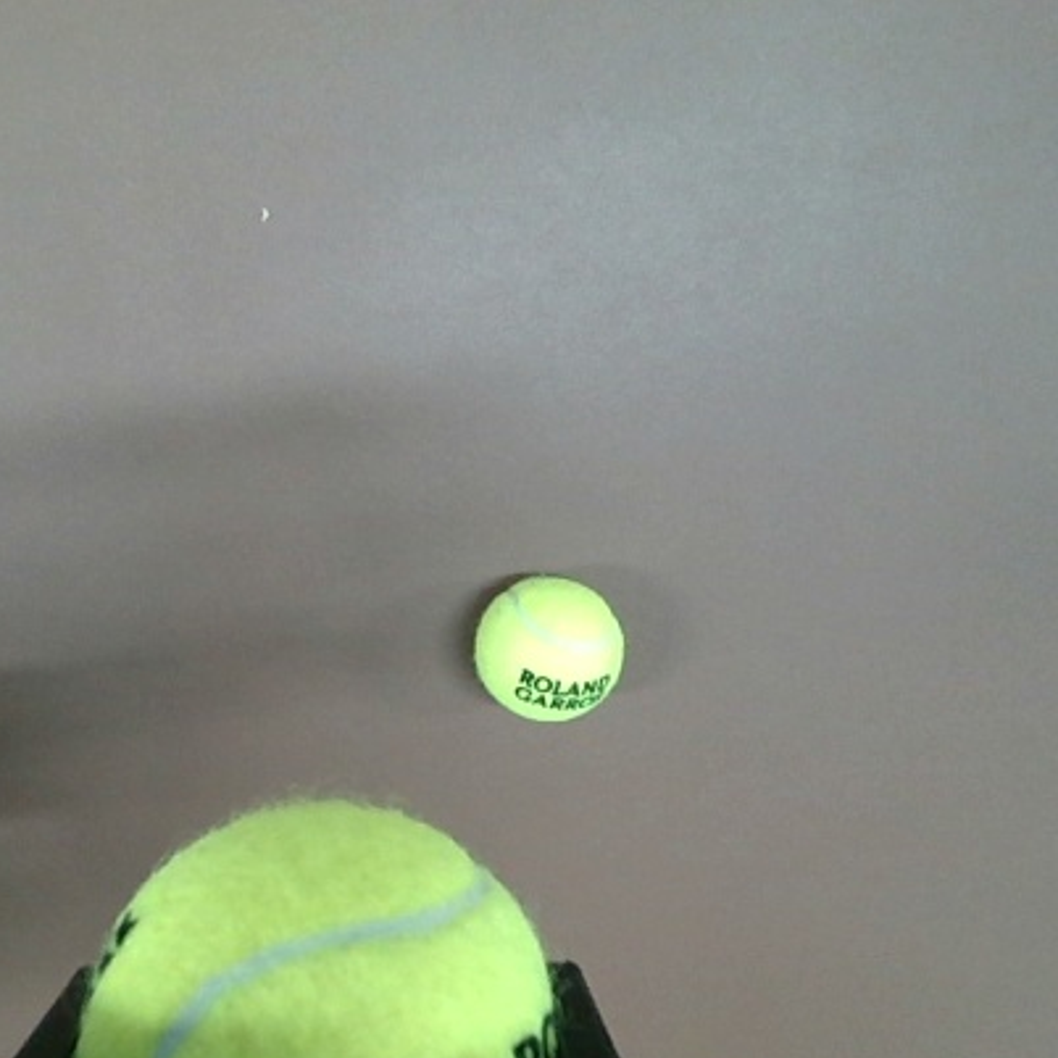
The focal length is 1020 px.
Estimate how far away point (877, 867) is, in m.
0.54
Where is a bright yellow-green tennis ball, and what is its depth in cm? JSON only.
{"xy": [551, 640], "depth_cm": 44.6}
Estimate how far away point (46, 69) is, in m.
0.44
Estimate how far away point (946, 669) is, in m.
0.51
